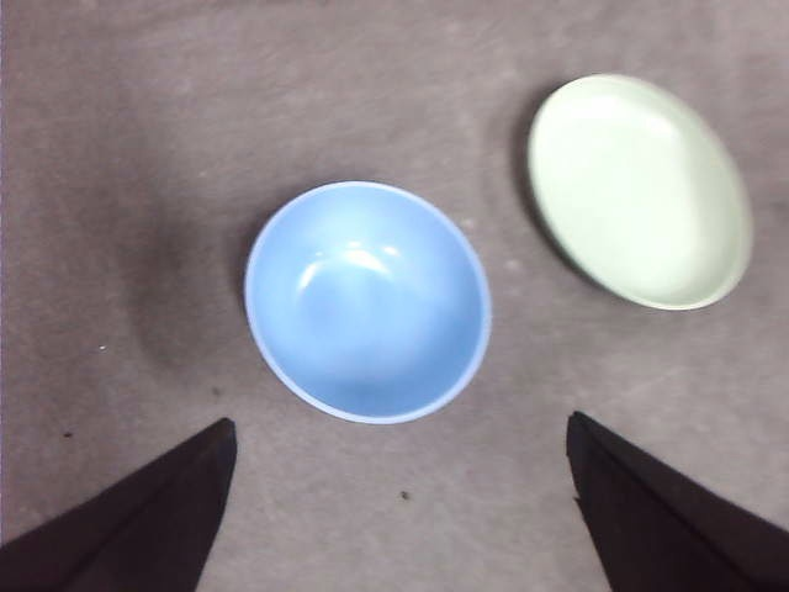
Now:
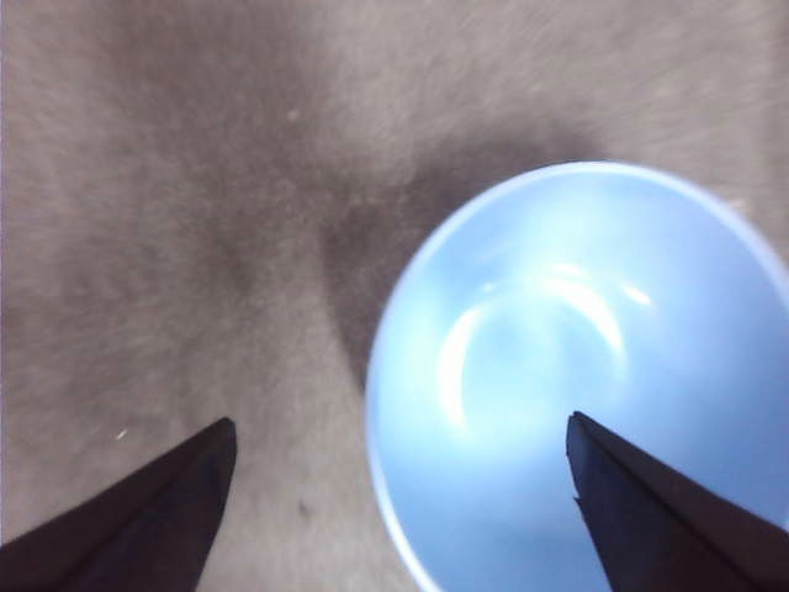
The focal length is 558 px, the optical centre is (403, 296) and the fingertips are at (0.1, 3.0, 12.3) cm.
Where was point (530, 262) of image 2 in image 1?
[334, 241]
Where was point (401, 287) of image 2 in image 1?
[253, 255]
